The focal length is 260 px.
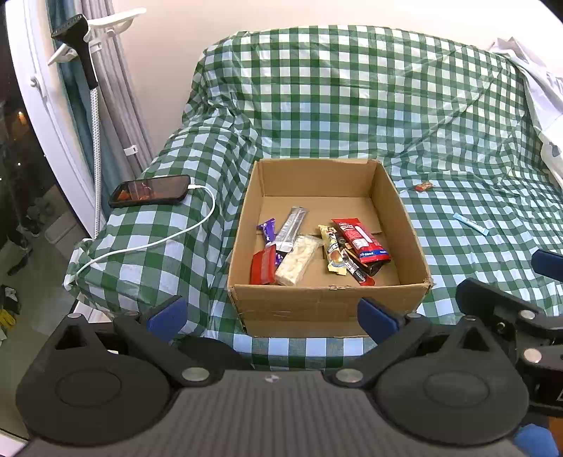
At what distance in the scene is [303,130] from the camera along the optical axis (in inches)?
30.03

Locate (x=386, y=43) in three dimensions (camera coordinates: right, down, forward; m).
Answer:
(0.348, -0.588, 0.591)

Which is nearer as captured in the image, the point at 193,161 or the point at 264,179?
the point at 193,161

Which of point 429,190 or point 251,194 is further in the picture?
point 429,190

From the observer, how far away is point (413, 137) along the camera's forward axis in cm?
70.2

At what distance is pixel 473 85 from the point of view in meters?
0.589

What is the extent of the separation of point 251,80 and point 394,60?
453mm

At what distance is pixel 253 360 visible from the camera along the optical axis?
1.309 feet

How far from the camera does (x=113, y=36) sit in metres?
0.652

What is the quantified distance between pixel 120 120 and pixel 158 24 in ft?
1.387

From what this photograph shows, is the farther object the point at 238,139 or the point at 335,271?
the point at 238,139

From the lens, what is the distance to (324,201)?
1.969 ft

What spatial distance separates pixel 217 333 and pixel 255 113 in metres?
0.633

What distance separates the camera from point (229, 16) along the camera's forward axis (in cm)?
66.8

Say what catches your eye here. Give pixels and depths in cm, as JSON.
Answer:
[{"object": "open cardboard box", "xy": [328, 308], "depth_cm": 33.9}, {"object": "light blue stick", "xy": [470, 222], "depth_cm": 52.9}, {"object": "phone", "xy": [150, 189], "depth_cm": 44.5}, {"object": "silver bar", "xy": [290, 228], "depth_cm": 51.3}, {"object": "white bar", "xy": [298, 259], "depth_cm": 44.5}, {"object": "red packet", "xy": [360, 239], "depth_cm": 46.4}]

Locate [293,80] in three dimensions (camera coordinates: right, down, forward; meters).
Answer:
(0.059, -0.464, 0.689)

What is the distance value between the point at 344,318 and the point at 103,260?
0.360 m

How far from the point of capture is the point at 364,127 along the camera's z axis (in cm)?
72.8
